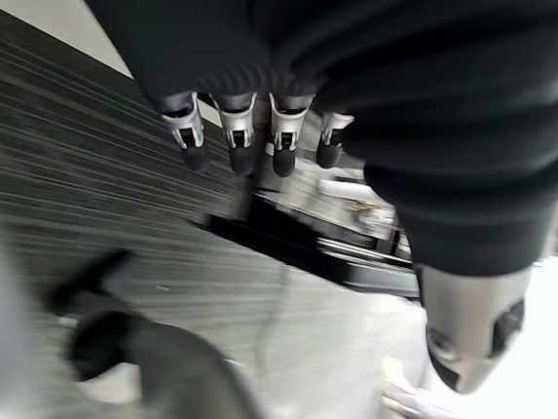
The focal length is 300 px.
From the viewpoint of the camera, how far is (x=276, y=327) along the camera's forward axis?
1.184 meters

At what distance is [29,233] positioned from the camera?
0.592 meters

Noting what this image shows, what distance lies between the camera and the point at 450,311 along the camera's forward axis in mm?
119

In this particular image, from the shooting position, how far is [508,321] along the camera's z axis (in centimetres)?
11.5

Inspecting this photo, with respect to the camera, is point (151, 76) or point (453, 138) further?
point (151, 76)

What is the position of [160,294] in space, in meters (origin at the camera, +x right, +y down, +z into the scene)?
(-0.316, 0.227, 0.811)

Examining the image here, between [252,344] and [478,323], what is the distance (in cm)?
111.2

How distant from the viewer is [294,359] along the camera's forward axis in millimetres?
1329

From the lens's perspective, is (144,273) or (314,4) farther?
(144,273)

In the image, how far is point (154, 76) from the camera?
9.6 cm

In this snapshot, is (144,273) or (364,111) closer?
(364,111)

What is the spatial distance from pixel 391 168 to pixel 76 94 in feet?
2.242

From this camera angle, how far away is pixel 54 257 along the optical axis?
629mm

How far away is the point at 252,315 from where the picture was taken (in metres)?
1.079

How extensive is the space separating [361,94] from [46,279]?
766 millimetres

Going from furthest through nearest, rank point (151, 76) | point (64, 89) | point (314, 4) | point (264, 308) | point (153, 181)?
point (264, 308) → point (153, 181) → point (64, 89) → point (151, 76) → point (314, 4)

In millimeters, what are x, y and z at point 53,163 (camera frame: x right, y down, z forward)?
(-426, -87, 590)

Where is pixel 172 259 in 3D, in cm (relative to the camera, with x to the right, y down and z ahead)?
(-28.2, 13.4, 81.0)

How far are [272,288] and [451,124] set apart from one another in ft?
3.610

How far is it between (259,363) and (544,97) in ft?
4.213

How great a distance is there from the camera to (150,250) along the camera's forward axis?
2.503 feet

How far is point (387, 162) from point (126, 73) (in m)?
0.702

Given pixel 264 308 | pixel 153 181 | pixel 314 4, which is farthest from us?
pixel 264 308
